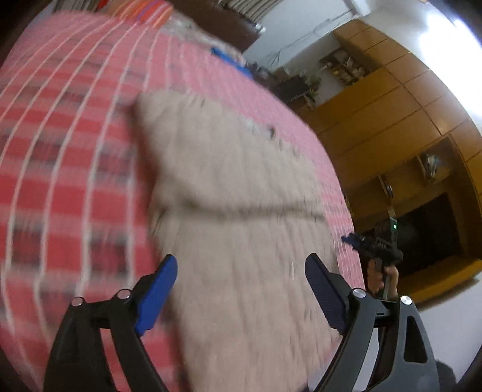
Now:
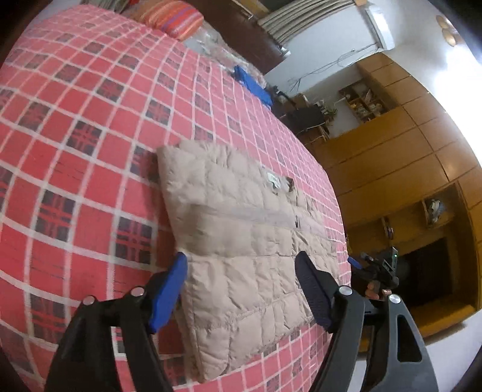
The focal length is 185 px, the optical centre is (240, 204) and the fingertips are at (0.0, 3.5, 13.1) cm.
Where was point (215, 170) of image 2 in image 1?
[189, 113]
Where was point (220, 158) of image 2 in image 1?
[194, 103]
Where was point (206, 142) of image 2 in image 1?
[179, 93]
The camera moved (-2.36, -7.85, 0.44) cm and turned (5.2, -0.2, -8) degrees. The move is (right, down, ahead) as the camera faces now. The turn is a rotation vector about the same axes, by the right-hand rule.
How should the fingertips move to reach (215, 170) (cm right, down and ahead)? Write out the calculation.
In image 1: (189, 113)
Lens distortion: too large to triangulate
Depth ~ 24.7 cm
Right of the camera = (x - centre x) * depth / focal length = (215 - 240) * 24.7 / 185 = -3.3 cm
Down from the camera = (y - centre y) * depth / focal length = (170 - 204) * 24.7 / 185 = -4.5 cm
Offset = (right, down, depth) - fingertips = (-3.3, -4.5, 24.7) - (0.0, 3.5, 13.1) = (-3.3, -8.0, 11.6) cm
Between the fingers? no
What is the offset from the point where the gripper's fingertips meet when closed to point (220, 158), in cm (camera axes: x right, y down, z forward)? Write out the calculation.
In image 1: (194, 103)
Lens distortion: too large to triangulate
Depth ~ 28.1 cm
Right of the camera ~ -3.2 cm
Down from the camera ~ -7.2 cm
Offset = (right, down, depth) - fingertips = (-3.2, -7.2, 28.1) - (0.0, 3.5, 13.1) = (-3.2, -10.7, 15.0) cm
Between the fingers? no
